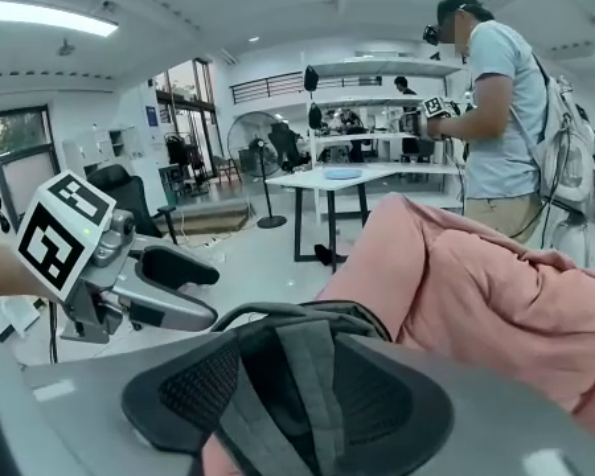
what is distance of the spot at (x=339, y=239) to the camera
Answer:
2.019 m
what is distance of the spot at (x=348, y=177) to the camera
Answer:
1.183 m
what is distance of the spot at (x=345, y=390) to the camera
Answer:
0.076 m
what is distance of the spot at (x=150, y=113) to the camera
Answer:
3.171 m
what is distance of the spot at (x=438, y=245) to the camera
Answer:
0.317 m
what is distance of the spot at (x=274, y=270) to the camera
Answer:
1.714 m
